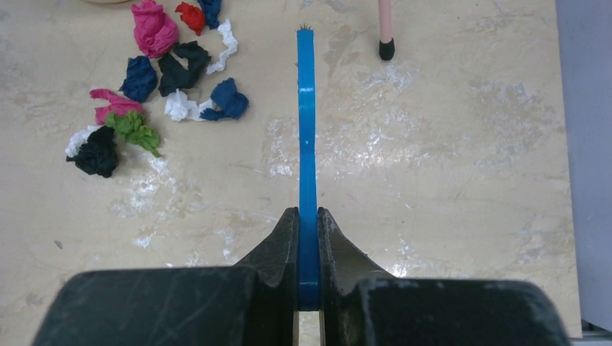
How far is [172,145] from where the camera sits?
0.408 metres

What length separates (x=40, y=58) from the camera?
1.369ft

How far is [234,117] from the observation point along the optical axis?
0.394 meters

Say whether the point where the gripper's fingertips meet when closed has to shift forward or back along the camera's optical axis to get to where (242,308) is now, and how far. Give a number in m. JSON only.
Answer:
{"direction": "back", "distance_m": 0.116}

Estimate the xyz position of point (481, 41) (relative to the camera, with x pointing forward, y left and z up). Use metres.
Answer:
(0.407, -0.223, 0.178)

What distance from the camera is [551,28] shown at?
0.406 metres

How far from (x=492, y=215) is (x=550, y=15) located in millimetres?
275

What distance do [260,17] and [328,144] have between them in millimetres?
192

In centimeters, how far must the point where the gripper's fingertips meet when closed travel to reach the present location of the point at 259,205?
26.3

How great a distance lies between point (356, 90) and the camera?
1.335ft

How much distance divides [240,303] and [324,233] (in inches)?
3.10

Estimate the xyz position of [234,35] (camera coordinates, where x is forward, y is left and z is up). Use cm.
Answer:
(41.4, 10.2, 18.8)

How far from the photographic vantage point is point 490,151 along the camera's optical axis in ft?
1.312

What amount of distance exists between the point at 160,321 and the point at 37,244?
514 mm

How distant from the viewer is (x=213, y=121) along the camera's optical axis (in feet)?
1.341

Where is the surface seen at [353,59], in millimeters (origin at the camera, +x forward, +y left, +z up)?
(409, -54, 154)

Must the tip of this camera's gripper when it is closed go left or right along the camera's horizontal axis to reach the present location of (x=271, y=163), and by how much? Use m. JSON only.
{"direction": "left", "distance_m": 0.050}

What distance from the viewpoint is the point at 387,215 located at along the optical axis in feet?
1.309

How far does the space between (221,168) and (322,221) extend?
1.014 feet

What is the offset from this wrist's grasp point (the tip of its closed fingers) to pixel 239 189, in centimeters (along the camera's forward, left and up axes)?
(25.6, 9.2, 1.0)

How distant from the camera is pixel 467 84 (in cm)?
40.5

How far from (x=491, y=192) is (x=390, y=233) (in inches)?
5.45
